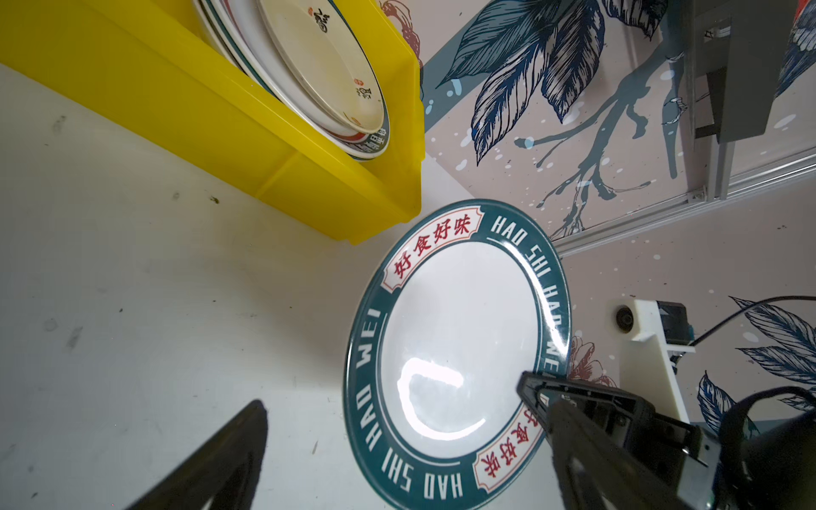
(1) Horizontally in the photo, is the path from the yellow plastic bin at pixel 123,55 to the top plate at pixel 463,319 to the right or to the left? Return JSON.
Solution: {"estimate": "right"}
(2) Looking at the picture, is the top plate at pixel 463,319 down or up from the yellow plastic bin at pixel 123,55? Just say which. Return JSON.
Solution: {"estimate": "down"}
